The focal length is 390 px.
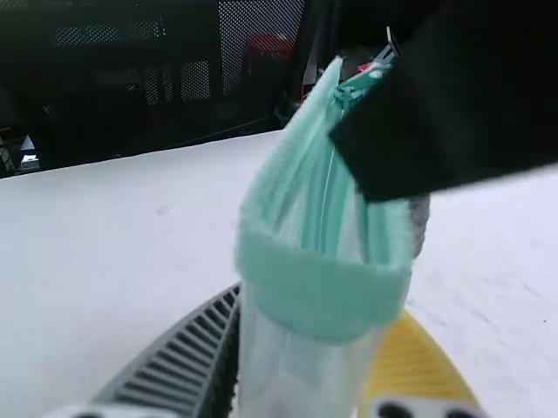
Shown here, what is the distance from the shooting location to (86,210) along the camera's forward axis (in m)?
0.395

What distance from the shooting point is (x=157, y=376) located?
89 mm

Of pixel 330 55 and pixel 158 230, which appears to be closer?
pixel 158 230

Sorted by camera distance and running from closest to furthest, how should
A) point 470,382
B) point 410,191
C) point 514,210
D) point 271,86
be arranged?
point 410,191 < point 470,382 < point 514,210 < point 271,86

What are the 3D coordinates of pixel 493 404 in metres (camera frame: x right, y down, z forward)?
(0.140, 0.128, 0.257)

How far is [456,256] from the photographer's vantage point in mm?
365

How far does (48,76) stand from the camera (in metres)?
0.501

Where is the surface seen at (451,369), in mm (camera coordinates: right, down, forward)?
(41, 39, 95)

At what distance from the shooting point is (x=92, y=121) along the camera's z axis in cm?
57.0

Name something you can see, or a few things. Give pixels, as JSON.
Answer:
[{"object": "pouch", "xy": [324, 262]}]

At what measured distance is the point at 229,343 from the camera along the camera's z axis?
10.6 centimetres

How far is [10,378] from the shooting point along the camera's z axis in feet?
0.847

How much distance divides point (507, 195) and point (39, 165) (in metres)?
0.662

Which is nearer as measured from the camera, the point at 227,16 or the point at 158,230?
the point at 158,230

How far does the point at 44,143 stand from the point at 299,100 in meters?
0.408

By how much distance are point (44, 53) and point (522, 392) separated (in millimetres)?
583

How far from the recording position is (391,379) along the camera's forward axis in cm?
9.3

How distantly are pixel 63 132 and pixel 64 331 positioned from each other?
386 mm
